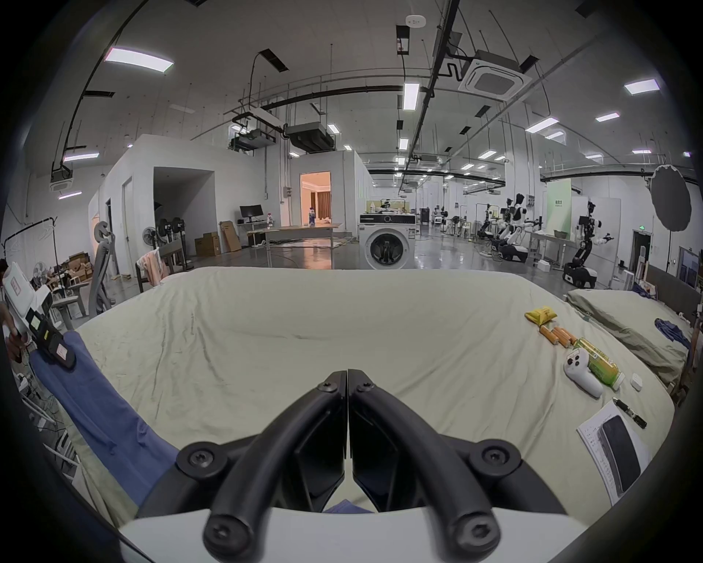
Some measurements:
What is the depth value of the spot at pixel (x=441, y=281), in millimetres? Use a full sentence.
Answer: Seen from the camera, the spot at pixel (x=441, y=281) lies at a depth of 842 mm.
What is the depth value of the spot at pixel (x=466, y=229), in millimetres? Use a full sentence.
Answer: Seen from the camera, the spot at pixel (x=466, y=229) lies at a depth of 6847 mm.
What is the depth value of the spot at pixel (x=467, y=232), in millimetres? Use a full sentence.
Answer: Seen from the camera, the spot at pixel (x=467, y=232) lies at a depth of 6921 mm.
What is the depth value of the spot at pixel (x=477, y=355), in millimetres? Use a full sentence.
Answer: Seen from the camera, the spot at pixel (x=477, y=355) lies at a depth of 384 mm.
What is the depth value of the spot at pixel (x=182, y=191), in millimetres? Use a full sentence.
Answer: Seen from the camera, the spot at pixel (x=182, y=191) lies at a depth of 4594 mm.
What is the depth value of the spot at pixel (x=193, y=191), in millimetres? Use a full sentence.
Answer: Seen from the camera, the spot at pixel (x=193, y=191) lies at a depth of 4576 mm.
